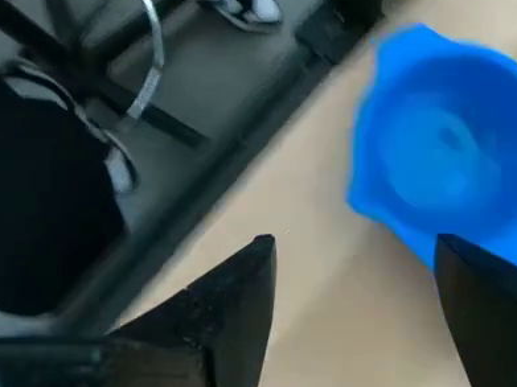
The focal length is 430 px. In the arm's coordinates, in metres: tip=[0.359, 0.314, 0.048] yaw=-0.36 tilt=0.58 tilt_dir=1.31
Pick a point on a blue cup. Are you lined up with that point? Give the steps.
Blue cup: at (456, 151)
Spot straight below the gripper: (351, 256)
Gap right in the image ~ 0.037 m
Gap up in the image ~ 0.035 m
Image right, in the arm's axes = (cos(yaw), sin(yaw)) = (cos(-0.36), sin(-0.36)) = (0.936, -0.352)
Image up, in the arm's axes = (-sin(yaw), cos(yaw)) = (0.352, 0.936)
Move = gap right * image right + gap up * image up = 0.037 * (0.936, -0.352) + 0.035 * (0.352, 0.936) = (0.047, 0.020) m
Goal = tip + move = (0.359, 0.314) + (0.047, 0.020) = (0.406, 0.334) m
Distance to move = sqrt(0.047**2 + 0.020**2) = 0.051 m
Lined up (within 0.02 m)? 0.051 >= 0.02, so no
